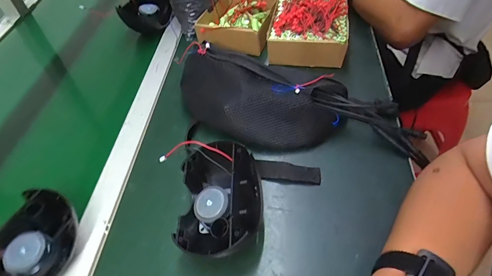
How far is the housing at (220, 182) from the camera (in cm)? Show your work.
Endpoints: (217, 141), (217, 257)
Real size ~ 13.9 cm
Size in pixels = 257 - 141 = 116 px
Focal length ~ 320 px
Depth = focal length * real size / size in pixels = 320 * 13.9 / 116 = 38.3 cm
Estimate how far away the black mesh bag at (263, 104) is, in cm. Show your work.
Endpoints: (180, 81), (340, 125)
Real size ~ 25.2 cm
Size in pixels = sqrt((340 - 180)**2 + (125 - 81)**2) = 166 px
Depth = focal length * real size / size in pixels = 320 * 25.2 / 166 = 48.6 cm
